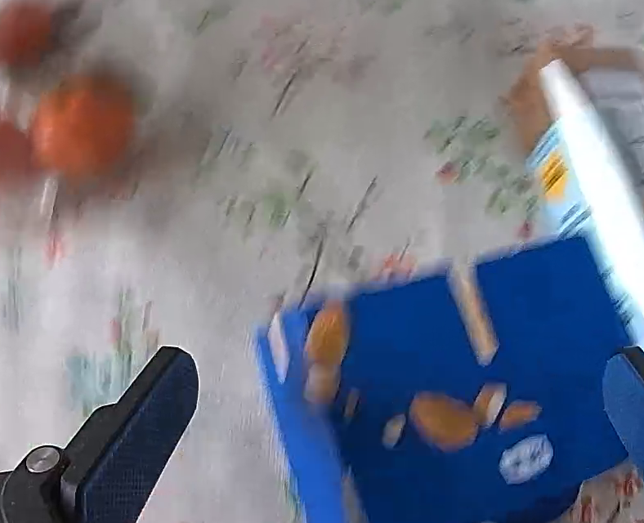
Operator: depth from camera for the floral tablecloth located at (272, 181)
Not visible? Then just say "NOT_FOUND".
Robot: 0.169 m
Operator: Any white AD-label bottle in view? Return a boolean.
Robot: False
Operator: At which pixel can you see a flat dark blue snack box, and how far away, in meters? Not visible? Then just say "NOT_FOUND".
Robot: (444, 394), 0.122 m
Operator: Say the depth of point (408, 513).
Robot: 0.112 m
